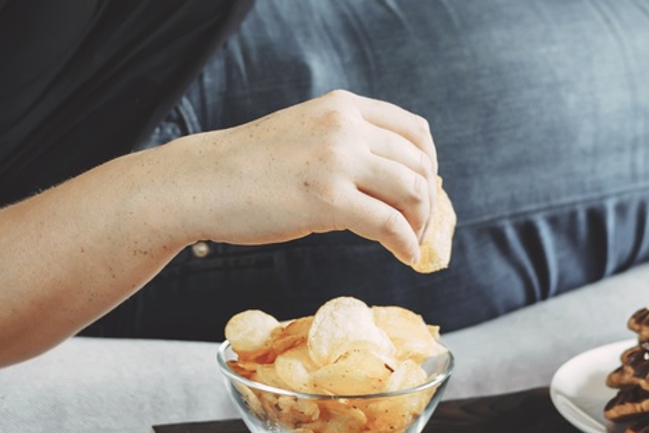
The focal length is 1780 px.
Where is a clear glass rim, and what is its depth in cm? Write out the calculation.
Pixel: (321, 396)
Opposite edges: (221, 371), (443, 382)
Size in the image = √((443 − 221)² + (382 − 371)²) = 222 px
True size ≈ 11.1 cm
Depth = focal length × true size / size in the image = 1780 × 11.1 / 222 = 89.0 cm
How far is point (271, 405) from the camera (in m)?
0.873
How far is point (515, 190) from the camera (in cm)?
128.7
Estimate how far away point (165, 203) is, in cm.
90.7
